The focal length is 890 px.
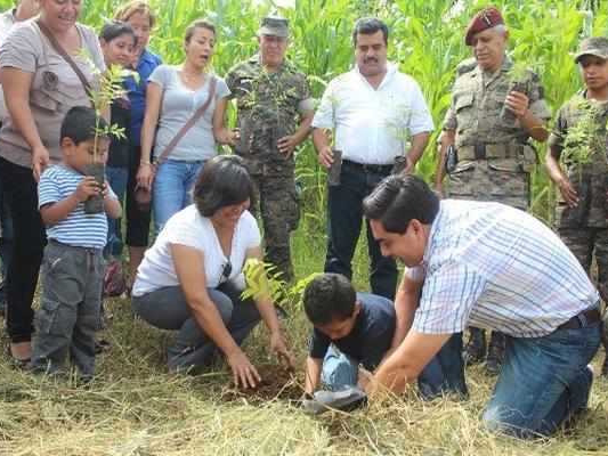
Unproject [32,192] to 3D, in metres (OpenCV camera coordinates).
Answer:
(-1.29, -0.17, 4.22)

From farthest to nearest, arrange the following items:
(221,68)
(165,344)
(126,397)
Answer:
(221,68)
(165,344)
(126,397)

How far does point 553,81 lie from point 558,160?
1498 mm

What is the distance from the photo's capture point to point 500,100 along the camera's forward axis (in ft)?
16.4

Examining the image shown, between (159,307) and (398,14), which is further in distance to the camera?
(398,14)

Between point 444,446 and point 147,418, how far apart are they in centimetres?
123

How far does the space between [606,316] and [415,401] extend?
2.68 ft

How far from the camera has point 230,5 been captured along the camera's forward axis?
785 centimetres

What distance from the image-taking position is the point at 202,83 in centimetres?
541

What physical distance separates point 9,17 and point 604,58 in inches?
133

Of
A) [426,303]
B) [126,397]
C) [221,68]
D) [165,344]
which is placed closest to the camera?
[426,303]

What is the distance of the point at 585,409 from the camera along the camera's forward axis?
3727 millimetres

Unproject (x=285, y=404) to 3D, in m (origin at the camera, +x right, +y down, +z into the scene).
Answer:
(-0.08, 0.74, 3.72)

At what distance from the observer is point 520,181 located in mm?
4987

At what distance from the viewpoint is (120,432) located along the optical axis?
333cm

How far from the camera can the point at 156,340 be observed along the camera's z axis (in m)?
4.74

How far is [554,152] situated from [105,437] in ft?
9.99

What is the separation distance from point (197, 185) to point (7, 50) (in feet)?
3.67

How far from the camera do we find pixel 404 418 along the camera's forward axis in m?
3.18

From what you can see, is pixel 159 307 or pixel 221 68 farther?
pixel 221 68

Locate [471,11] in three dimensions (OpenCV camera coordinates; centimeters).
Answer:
(140, -181, 747)

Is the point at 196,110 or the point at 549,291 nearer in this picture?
the point at 549,291

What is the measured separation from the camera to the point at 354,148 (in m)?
5.38
